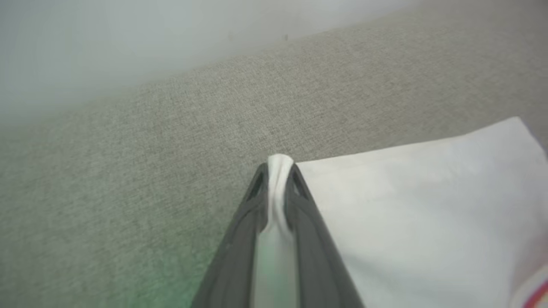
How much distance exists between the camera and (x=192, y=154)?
0.119m

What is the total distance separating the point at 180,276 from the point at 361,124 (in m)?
0.127

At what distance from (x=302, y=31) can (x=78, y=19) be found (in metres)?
0.300

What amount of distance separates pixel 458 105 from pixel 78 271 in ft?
0.811

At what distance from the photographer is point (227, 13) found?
269 mm

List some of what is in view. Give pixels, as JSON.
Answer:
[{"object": "white cotton sleeve", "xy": [406, 205]}]

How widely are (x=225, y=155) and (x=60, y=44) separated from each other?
0.840 ft

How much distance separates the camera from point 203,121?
133mm

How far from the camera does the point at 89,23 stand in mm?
207

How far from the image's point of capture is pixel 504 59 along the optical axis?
18.0cm

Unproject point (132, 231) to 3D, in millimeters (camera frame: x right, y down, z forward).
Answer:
(-66, 31, 93)

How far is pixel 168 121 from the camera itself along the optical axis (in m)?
0.131

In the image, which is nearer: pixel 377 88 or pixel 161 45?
pixel 377 88

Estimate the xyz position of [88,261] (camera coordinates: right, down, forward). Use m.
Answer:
(-0.081, 0.042, 0.086)

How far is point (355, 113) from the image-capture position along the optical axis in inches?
5.43

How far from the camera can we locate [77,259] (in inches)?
3.39

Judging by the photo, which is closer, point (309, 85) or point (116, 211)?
point (116, 211)

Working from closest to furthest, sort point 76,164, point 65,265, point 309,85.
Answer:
point 65,265, point 76,164, point 309,85
